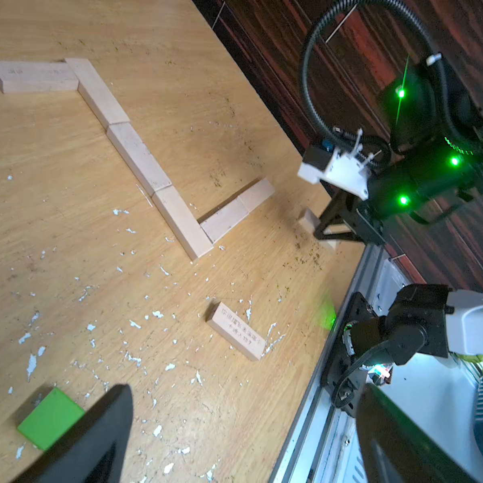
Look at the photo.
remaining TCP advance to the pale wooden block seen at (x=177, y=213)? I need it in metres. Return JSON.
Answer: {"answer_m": 0.244}
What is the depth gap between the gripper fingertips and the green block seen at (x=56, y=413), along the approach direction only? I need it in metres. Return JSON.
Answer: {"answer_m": 0.059}
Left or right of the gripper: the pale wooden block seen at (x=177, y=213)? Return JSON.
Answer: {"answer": "left"}
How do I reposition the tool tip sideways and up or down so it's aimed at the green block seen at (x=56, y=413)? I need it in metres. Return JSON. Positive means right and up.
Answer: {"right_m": -0.130, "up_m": -0.101}
